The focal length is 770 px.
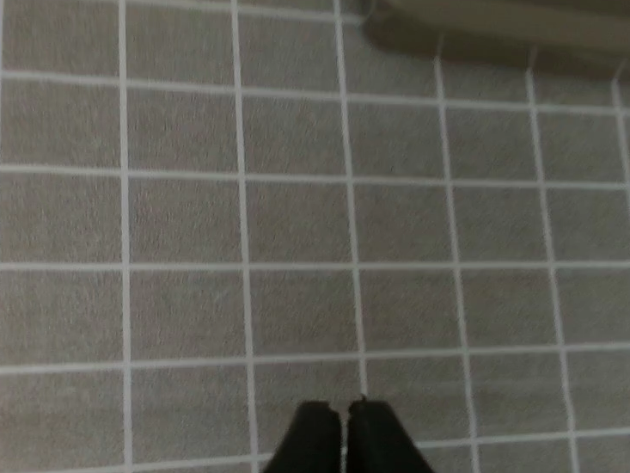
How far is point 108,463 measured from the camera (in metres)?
0.293

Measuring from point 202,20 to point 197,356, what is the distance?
0.157 meters

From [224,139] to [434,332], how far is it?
12.8 centimetres

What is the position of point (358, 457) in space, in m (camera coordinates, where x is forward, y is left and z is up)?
(0.099, -0.006, -0.029)

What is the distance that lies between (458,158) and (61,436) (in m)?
0.219

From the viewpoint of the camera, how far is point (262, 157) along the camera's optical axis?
350mm

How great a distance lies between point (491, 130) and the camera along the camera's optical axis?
39.1 centimetres

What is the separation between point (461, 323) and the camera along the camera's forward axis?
1.159 ft

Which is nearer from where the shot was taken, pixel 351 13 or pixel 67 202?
pixel 67 202

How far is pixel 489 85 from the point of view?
1.304 ft

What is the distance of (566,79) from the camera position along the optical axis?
41.3cm

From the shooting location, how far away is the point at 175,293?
1.050 ft

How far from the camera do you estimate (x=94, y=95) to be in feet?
1.109

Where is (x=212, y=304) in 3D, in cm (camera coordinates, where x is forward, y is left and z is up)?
(32.3, 4.3, -2.8)

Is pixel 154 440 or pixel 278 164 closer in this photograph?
pixel 154 440

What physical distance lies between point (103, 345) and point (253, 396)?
0.063 m

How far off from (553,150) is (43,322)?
259 mm

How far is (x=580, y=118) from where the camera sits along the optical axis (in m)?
0.411

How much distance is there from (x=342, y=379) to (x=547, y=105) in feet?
0.610

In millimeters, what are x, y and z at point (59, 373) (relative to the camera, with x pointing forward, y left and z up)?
(298, 98, -53)
